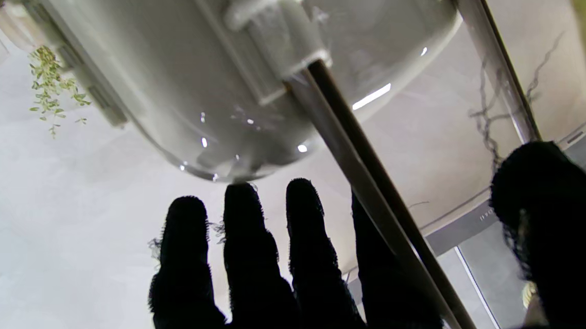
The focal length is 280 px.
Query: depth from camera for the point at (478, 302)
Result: 471 mm.
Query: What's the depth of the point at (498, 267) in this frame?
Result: 457 mm.
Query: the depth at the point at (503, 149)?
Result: 419 mm.
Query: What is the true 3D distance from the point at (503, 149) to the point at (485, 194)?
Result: 74 mm.
